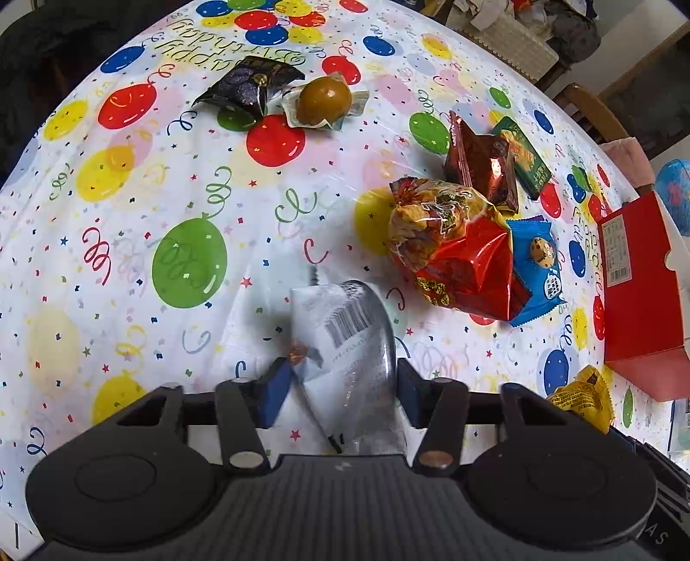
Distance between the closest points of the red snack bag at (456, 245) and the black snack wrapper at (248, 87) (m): 0.099
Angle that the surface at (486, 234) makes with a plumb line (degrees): 55
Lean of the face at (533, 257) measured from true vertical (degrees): 29
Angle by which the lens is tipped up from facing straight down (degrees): 26
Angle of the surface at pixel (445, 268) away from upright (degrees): 23
